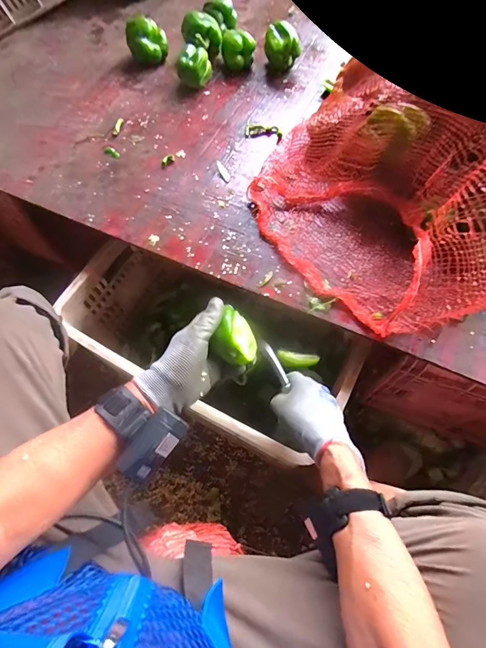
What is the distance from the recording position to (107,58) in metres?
0.843

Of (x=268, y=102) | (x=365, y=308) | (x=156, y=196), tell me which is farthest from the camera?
(x=268, y=102)

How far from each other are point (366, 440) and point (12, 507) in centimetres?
60.4

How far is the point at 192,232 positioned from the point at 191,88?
0.362 metres

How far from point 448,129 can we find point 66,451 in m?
0.587

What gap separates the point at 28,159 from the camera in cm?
67.4

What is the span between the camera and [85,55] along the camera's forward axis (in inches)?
32.90

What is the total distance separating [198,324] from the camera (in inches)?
16.36

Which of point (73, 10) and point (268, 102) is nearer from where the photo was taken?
point (268, 102)

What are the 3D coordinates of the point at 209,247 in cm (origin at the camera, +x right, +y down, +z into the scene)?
(-5.5, -12.6, 59.2)

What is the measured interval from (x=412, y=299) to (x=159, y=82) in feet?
2.310

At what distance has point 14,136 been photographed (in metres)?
0.710

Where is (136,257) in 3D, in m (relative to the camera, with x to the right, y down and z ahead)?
(-0.227, -0.142, 0.769)

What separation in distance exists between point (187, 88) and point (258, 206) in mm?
344

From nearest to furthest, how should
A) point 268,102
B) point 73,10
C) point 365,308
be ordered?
point 365,308
point 268,102
point 73,10

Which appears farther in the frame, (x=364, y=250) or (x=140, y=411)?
(x=364, y=250)

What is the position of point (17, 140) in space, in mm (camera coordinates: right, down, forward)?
(-440, -358, 703)

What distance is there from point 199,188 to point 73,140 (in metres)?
0.287

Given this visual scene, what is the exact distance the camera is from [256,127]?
70.0 centimetres

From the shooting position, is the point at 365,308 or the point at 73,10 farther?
the point at 73,10

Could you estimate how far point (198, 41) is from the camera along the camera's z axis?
75.3 centimetres

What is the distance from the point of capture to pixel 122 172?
2.225 feet

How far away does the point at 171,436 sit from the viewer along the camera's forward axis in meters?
0.342
